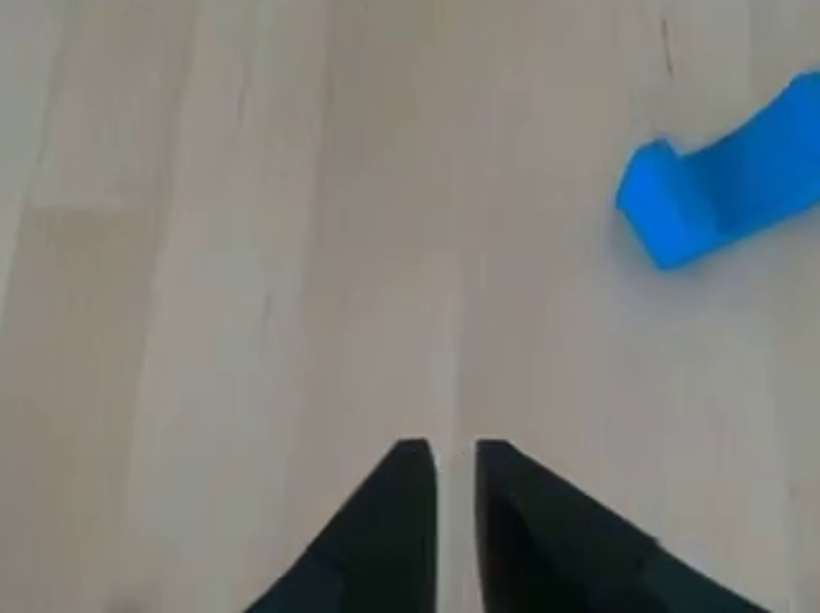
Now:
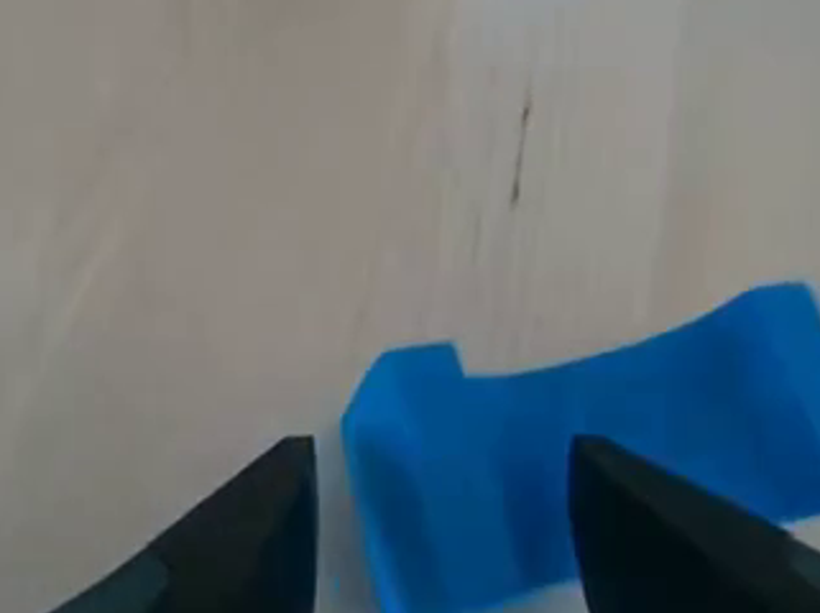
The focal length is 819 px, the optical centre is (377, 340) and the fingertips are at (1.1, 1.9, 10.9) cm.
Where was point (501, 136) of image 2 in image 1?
[654, 41]
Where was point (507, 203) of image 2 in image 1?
[666, 73]
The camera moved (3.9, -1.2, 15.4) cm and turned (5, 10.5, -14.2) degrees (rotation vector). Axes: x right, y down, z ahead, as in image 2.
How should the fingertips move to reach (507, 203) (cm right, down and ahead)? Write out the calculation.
Same point in image 1: (666, 73)
Lens distortion: too large to triangulate
Depth by eye ≈ 13.7 cm
Right of the camera = (x - centre x) × depth / focal length = (507 - 377) × 13.7 / 819 = 2.2 cm
Down from the camera = (y - centre y) × depth / focal length = (203 - 340) × 13.7 / 819 = -2.3 cm
From the fingertips = (right, down, depth) - fingertips = (2.2, -2.3, 13.7) - (1.1, 1.9, 10.9) = (1.1, -4.2, 2.8) cm
Would closing now pinch that exact spot? no
